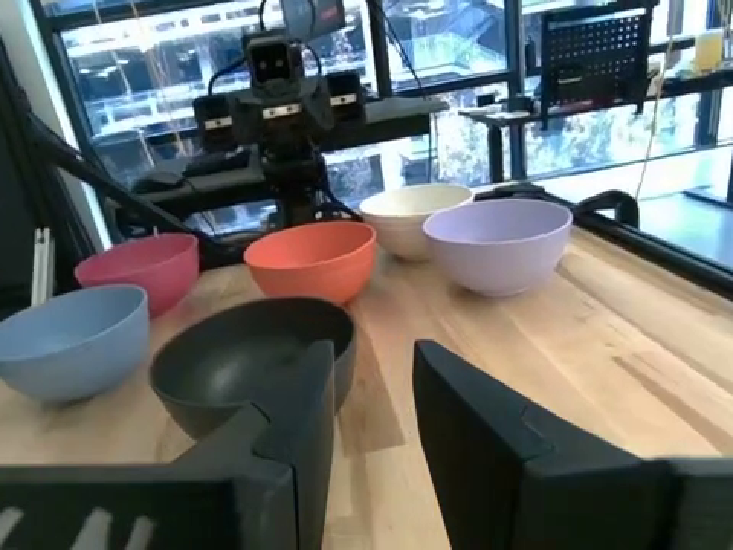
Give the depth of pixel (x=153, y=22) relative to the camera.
298 centimetres
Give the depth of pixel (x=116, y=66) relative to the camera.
303 centimetres
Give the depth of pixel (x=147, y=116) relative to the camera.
316 centimetres
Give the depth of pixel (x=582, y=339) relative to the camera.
44 centimetres
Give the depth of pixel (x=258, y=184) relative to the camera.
111 centimetres
